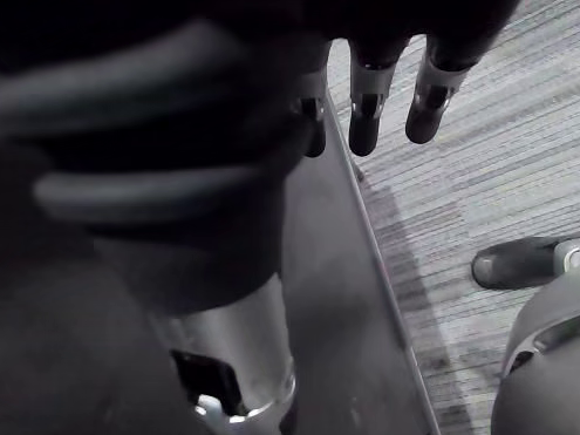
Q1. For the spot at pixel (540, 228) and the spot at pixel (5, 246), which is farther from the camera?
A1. The spot at pixel (540, 228)

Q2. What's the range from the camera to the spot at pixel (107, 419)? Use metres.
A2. 0.080 m

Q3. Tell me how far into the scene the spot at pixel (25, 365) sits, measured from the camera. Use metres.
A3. 0.071 m

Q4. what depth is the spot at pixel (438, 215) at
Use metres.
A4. 0.589 m

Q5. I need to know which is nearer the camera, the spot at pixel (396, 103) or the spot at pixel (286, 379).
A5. The spot at pixel (286, 379)

